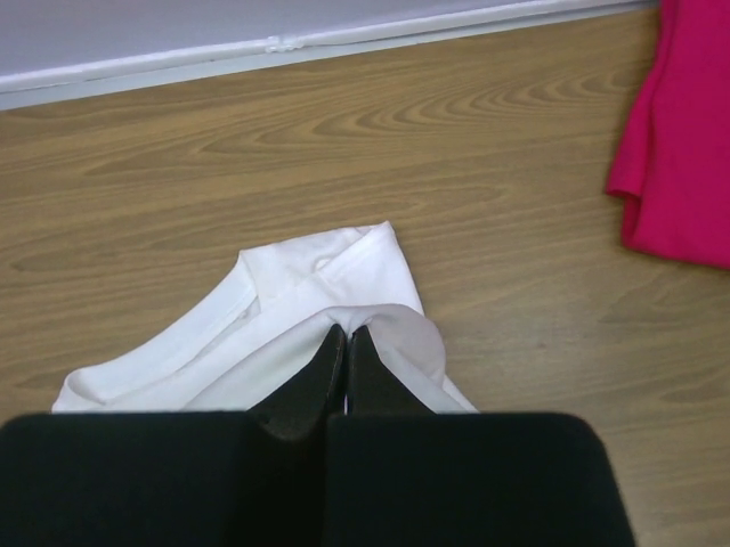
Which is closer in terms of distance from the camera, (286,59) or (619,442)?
(619,442)

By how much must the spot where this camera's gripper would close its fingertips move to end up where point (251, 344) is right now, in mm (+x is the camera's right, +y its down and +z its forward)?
(-77, 29, 169)

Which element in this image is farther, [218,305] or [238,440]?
[218,305]

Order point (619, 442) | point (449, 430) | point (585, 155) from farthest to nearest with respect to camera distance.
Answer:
point (585, 155), point (619, 442), point (449, 430)

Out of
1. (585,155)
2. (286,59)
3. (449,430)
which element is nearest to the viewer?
(449,430)

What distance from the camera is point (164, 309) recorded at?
33.5 centimetres

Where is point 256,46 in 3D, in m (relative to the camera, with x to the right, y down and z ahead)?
(-0.095, -0.194, 0.375)

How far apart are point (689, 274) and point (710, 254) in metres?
0.023

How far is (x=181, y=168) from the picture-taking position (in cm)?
35.7

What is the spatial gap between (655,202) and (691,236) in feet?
0.109

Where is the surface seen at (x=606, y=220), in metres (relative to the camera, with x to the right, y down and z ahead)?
(0.176, -0.041, 0.328)

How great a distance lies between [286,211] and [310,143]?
59 mm

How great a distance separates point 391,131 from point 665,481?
0.312m

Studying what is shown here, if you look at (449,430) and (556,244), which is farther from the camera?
(556,244)

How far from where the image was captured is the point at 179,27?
35.8 cm

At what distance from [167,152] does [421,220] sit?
0.213 metres

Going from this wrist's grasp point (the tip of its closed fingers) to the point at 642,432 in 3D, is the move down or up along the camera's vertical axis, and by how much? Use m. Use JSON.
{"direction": "down", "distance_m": 0.086}

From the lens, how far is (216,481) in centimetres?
3.2

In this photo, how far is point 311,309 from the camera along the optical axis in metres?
0.319

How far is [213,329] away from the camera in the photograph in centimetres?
32.5

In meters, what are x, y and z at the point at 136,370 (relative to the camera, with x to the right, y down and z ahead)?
(-0.168, 0.069, 0.322)

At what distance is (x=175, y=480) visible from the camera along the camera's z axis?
32mm

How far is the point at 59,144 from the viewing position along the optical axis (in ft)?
1.210

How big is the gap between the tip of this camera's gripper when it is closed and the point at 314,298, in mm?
174

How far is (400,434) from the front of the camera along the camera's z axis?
3.4 centimetres

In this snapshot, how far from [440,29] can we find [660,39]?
165mm

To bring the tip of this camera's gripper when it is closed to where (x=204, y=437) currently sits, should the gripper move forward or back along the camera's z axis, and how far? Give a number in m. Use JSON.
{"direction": "back", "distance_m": 0.115}
